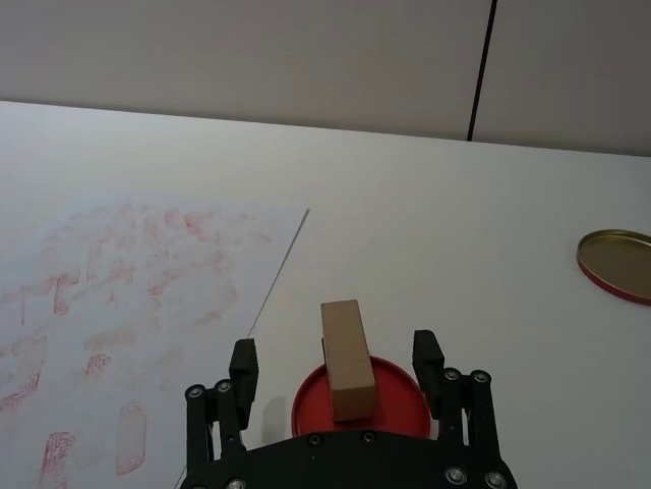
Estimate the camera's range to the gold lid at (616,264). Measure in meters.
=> 0.268
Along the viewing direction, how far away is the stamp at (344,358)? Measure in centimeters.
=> 17.5
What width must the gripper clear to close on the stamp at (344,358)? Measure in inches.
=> 0.8
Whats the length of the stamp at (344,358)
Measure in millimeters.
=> 55
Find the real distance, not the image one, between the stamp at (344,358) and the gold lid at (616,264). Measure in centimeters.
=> 21.3
